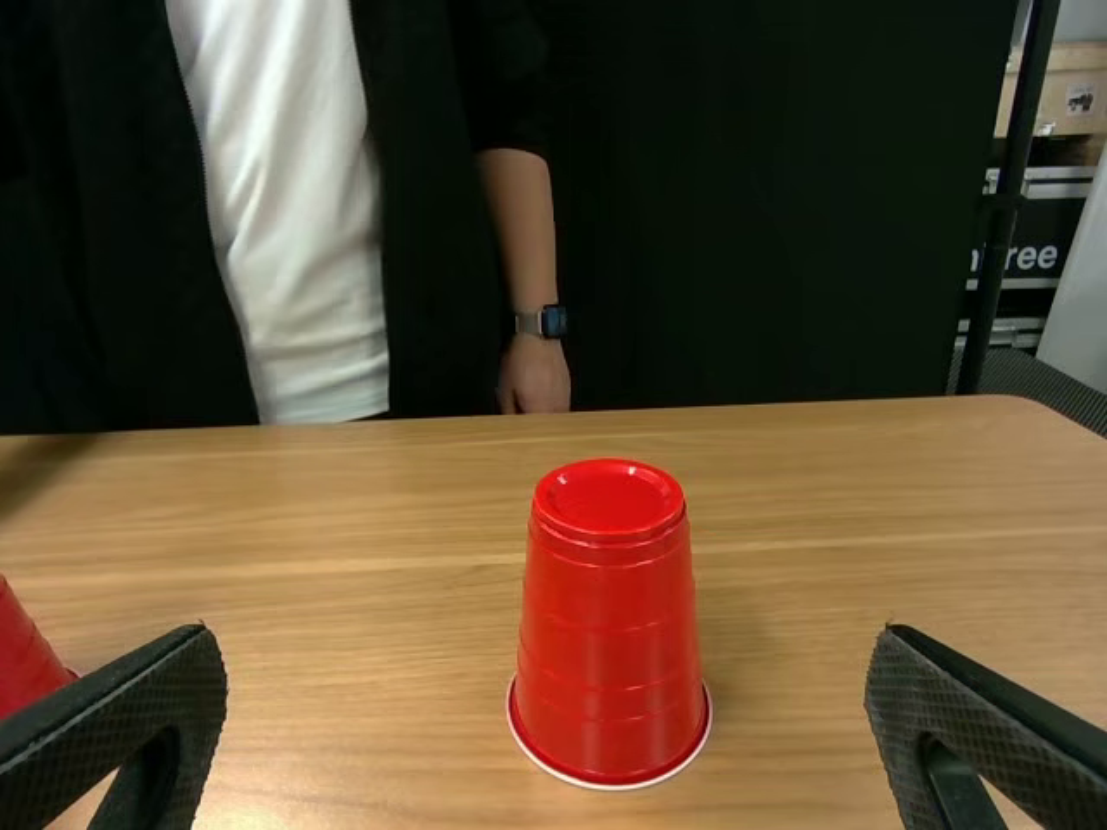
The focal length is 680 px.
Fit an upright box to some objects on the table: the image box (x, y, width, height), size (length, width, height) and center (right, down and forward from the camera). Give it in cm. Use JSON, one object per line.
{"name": "red plastic cup", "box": [507, 460, 204, 330], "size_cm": [6.9, 6.8, 11.6], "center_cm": [2.3, 9.1, 28.3]}

